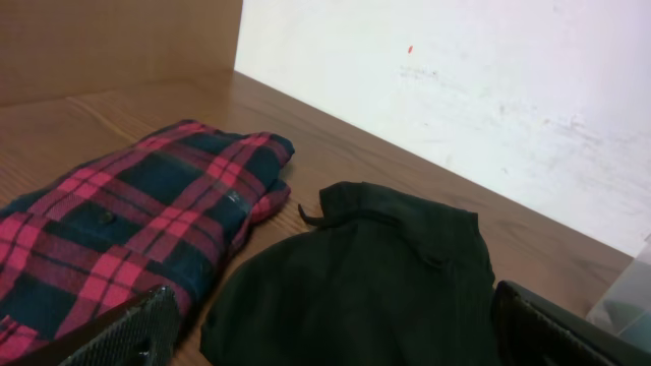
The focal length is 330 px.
What direction, left or right, puts the gripper in line with the teal garment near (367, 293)?

right

Is the red plaid shirt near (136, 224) on the gripper's right or left side?

left

How far ahead of the fingertips is the red plaid shirt, measured along the gripper's pointing direction? Give it in cm.

~13.0 centimetres

